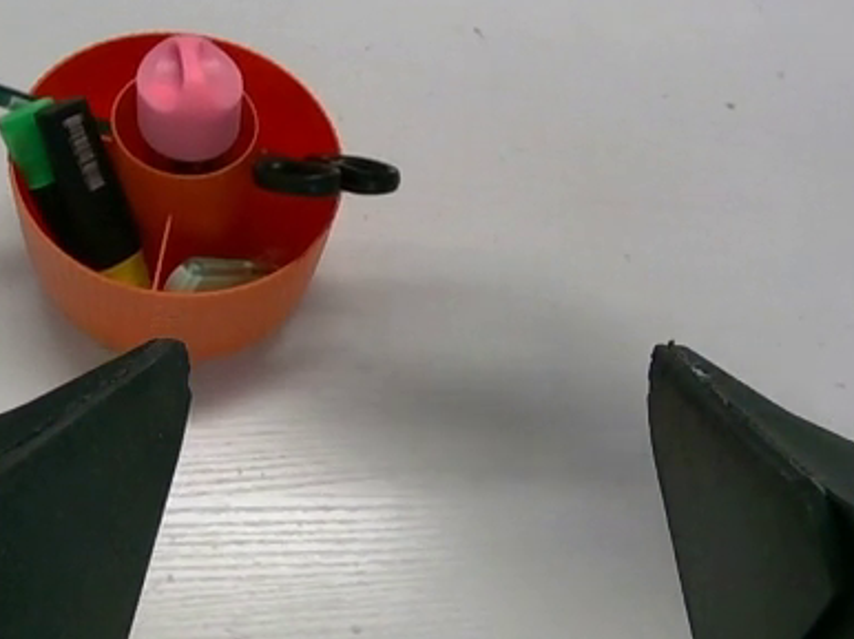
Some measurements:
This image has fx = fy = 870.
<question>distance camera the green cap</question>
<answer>364 millimetres.</answer>
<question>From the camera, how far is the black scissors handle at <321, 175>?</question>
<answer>The black scissors handle at <321, 175> sits about 366 millimetres away.</answer>
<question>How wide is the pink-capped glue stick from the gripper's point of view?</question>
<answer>Around 41 millimetres, I'd say.</answer>
